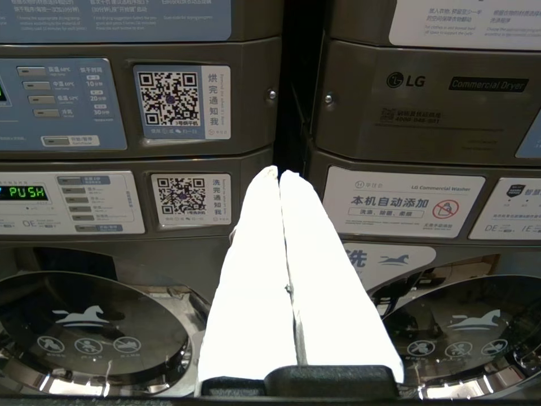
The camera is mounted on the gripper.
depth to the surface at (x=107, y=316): 25.5 inches.
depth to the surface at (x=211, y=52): 14.4 inches.
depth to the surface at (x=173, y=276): 22.6 inches.
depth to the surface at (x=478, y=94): 15.8 inches.
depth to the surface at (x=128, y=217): 19.0 inches.
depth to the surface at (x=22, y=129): 15.3 inches.
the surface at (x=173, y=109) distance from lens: 15.7 inches.
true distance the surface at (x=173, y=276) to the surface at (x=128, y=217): 5.4 inches.
